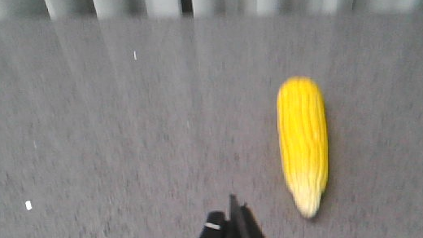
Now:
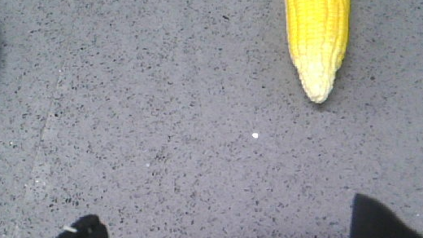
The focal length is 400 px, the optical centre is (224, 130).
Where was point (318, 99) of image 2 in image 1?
[309, 214]
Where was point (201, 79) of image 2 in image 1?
[218, 202]
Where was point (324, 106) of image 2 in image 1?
[315, 221]
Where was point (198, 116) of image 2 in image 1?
hidden
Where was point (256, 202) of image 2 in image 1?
out of view
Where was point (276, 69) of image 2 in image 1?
[277, 193]
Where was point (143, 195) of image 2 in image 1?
out of view
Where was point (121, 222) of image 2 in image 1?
out of view
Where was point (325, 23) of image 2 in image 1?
[309, 157]
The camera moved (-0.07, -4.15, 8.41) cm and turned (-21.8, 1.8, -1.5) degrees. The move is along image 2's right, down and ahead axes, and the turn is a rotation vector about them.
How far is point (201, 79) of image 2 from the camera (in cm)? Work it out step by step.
Match in image 1: (218, 202)
Lens distortion: small
Corrected for the turn = (218, 202) rotated by (21.8, -1.8, 1.5) degrees = (205, 48)
Parallax in y = 48 - 79 = -31 px
Pixels from centre = 48 - 130 = -82 px
Depth = (focal length * move down - pixels from centre * move ahead) / parallax = (400 * (-4.15) - (-82) * 8.41) / (-31) = (-1660 - (-689.62)) / (-31) = -970.38 / (-31) = 31.3 cm
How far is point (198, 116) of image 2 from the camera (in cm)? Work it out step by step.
Match in image 1: hidden, so can't triangulate
Depth by eye: about 28.9 cm
